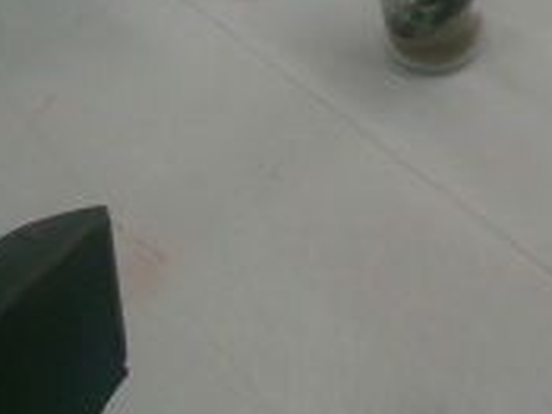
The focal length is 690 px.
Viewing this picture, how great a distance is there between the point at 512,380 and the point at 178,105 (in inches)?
7.09

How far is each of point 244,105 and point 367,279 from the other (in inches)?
3.97

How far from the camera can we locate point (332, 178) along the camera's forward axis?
258mm

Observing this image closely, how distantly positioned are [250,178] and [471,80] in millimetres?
95

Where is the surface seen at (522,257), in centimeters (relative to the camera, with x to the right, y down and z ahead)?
(8.1, 1.7, 21.7)

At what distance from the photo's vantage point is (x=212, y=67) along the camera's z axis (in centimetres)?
31.1

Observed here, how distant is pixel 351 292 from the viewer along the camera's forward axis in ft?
0.750

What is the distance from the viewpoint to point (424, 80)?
271 mm

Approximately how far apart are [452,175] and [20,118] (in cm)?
19.6

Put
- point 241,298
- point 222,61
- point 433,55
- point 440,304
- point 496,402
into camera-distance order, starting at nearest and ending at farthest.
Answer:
1. point 496,402
2. point 440,304
3. point 241,298
4. point 433,55
5. point 222,61

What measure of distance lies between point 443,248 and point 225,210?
84 millimetres

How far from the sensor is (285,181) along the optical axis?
0.263 meters

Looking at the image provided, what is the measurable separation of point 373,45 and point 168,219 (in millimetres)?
112

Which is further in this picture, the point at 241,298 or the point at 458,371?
the point at 241,298

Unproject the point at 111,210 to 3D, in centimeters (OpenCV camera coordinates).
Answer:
(-6.2, 0.1, 28.0)

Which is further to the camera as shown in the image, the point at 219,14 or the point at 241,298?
the point at 219,14

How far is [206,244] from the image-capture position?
25.7 cm

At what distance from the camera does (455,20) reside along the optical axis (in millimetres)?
250

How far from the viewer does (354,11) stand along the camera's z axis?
1.003 ft

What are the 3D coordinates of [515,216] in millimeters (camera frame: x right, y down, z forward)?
(82, 3, 226)

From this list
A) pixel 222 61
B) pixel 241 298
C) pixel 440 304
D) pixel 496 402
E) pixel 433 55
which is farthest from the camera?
pixel 222 61

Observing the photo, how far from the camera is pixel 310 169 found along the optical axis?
0.263 meters

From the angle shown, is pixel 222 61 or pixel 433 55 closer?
pixel 433 55
